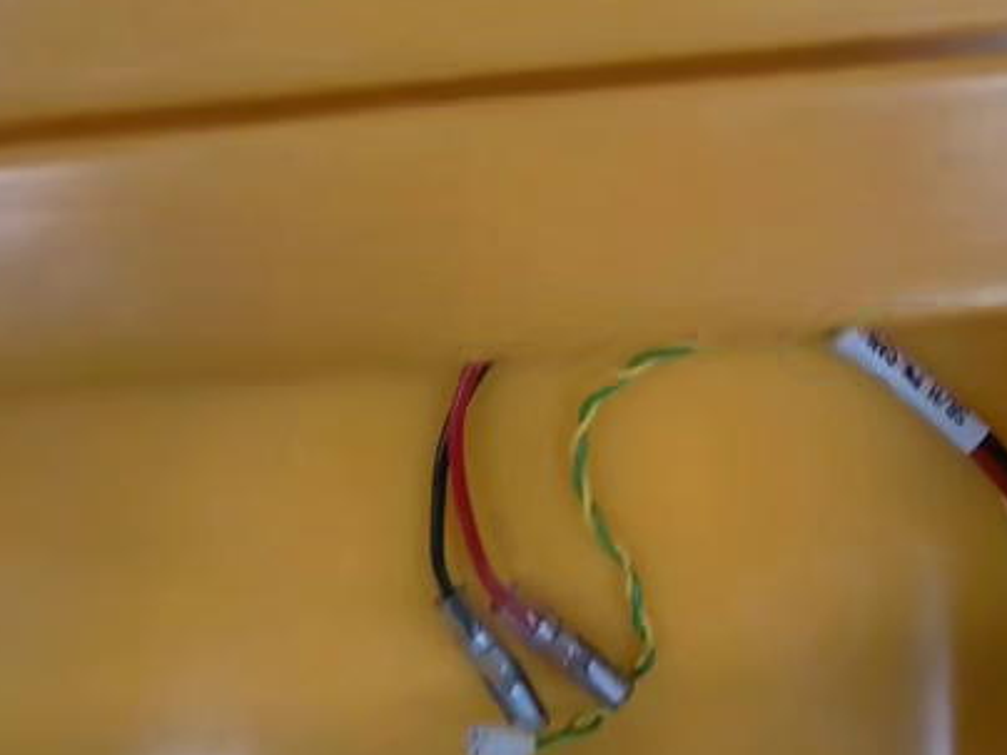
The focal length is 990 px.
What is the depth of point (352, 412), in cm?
12.8
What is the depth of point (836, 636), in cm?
13.9
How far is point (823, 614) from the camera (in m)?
0.138
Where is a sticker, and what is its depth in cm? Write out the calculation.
Position in the image: (876, 355)
Opposite edges: (843, 332), (981, 439)
Size in the image = √((981 - 843)² + (439 - 332)²) = 175 px
Actual size ≈ 2.3 cm
Depth = focal length × actual size / size in the image = 990 × 2.3 / 175 = 13.0 cm
